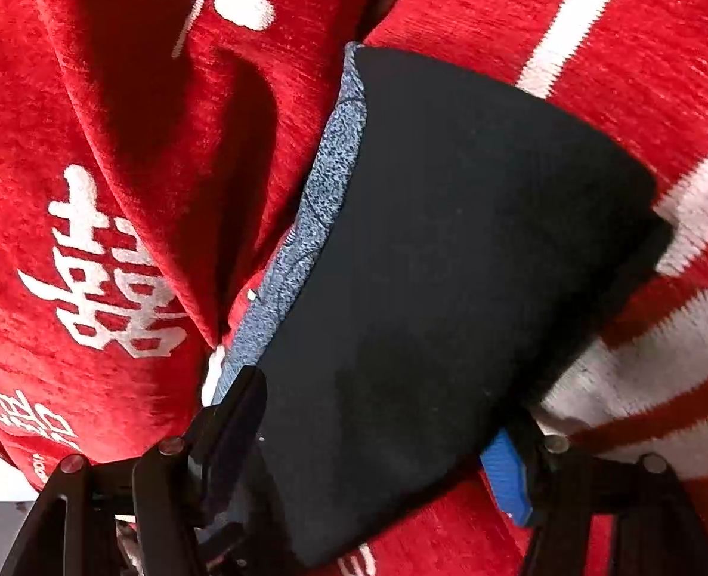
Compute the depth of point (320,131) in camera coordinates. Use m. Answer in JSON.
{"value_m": 0.170}
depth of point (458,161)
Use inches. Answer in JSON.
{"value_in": 3.7}
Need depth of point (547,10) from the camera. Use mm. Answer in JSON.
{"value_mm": 65}
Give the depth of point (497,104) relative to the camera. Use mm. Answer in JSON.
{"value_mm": 81}
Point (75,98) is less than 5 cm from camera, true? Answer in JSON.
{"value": false}
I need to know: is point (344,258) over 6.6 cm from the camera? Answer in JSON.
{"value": true}
